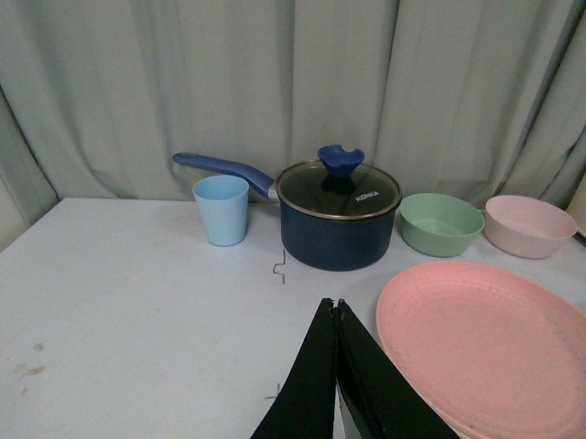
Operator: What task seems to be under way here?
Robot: It looks like a tabletop task of handling or arranging kitchenware, though the exact goal isn't clear.
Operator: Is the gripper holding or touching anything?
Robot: No, the gripper does not appear to be holding anything.
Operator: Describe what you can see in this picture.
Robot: A dark gripper points over a white table with a light blue cup, a dark blue pan with a glass lid, a green bowl, a pink bowl and a large pink plate, in front of a pale grey curtain.
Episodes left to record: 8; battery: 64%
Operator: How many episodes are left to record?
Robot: There are 8 episodes left to record.
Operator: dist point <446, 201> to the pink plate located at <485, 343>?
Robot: 10 inches
